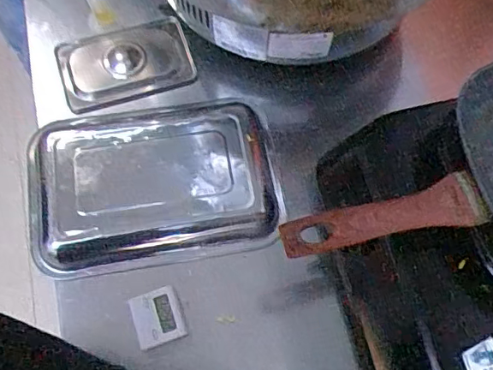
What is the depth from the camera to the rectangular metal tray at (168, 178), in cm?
59.9
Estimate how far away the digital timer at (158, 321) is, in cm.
56.6
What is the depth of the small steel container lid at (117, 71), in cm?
67.9
